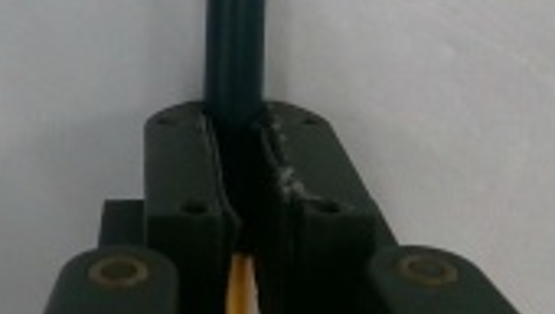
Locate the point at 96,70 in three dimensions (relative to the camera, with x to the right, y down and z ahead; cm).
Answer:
(-2.6, -1.2, 10.0)

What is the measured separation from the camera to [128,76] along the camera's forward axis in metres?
0.100

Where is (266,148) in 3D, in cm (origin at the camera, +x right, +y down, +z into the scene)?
(-0.2, -0.1, 8.6)

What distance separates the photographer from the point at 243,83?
3.60 inches

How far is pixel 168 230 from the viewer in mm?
75

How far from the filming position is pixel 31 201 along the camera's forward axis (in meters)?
0.105

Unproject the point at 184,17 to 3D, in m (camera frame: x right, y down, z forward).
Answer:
(-0.013, -0.019, 0.098)

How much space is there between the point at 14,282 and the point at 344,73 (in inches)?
2.40

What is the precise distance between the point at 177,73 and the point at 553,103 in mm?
54

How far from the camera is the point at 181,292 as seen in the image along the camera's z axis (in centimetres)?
7.8

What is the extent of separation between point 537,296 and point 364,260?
54 mm

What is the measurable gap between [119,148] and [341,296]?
43 millimetres

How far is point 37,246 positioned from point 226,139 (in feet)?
0.126

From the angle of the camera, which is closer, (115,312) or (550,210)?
(115,312)

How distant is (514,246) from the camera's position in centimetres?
11.6

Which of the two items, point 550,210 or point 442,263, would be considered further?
point 550,210

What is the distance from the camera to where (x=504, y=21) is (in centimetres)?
10.3

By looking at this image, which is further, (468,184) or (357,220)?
(468,184)

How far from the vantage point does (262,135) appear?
0.089 m

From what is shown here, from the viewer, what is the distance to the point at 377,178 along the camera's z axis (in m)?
0.110
